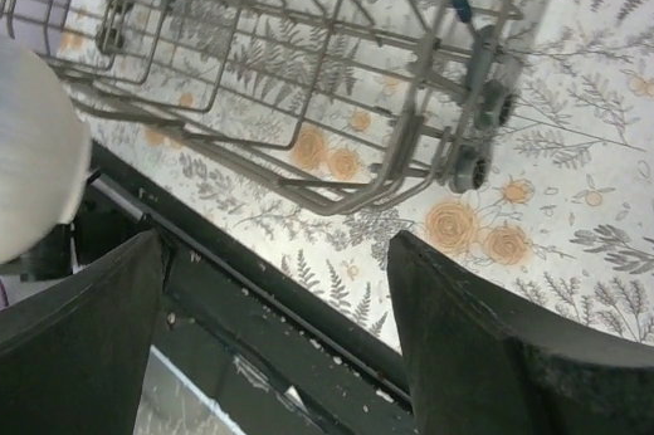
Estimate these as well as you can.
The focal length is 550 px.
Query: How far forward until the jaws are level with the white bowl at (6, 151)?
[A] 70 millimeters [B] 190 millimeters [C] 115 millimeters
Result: [A] 70 millimeters
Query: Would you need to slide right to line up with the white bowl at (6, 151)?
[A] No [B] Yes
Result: [A] No
